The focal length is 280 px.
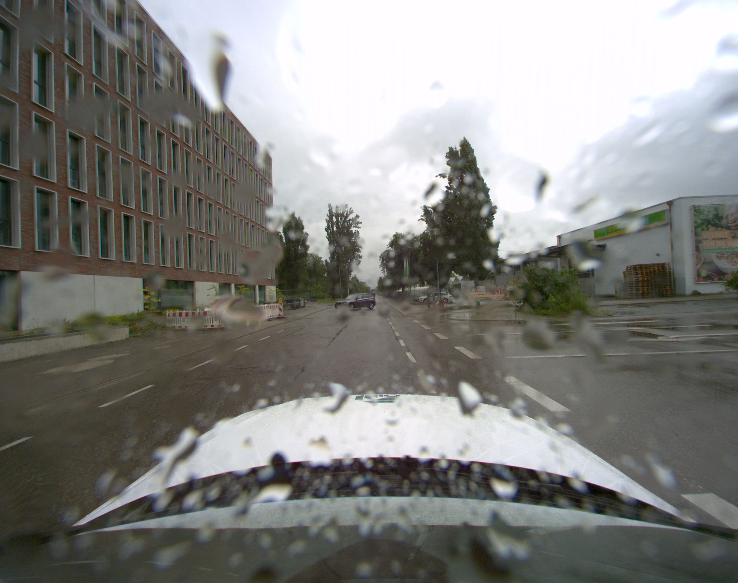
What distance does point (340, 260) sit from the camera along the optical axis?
79.6 metres

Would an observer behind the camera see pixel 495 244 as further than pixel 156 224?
Yes

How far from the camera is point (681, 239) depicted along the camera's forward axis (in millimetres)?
22479

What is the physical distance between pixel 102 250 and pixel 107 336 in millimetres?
7810

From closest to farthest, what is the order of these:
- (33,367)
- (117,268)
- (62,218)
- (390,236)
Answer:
(33,367) → (62,218) → (117,268) → (390,236)

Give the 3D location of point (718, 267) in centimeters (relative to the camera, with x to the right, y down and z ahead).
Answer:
(2761, -175, 2215)

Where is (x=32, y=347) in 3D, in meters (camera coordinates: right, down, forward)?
(-10.99, 1.82, 8.89)

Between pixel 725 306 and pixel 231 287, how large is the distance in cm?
3517

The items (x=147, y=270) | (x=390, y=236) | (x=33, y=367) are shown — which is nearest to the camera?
(x=33, y=367)

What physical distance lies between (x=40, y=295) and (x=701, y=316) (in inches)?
1132

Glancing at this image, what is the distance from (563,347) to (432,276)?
28561 mm

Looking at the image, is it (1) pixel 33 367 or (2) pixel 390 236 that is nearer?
(1) pixel 33 367

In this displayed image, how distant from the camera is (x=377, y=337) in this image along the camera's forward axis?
8.86 metres

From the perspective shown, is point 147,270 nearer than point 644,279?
Yes

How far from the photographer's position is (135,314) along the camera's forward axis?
14.7 metres

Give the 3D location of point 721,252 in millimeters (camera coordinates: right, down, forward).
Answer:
(27944, -2981, 22191)

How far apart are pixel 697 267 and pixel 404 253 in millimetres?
33454

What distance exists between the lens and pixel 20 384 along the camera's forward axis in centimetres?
561

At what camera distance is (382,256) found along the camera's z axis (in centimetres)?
5045

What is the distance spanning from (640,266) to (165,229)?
37.1 meters

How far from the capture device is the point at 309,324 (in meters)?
13.2

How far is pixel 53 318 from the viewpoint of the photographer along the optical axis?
1310cm

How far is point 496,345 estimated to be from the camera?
7368mm
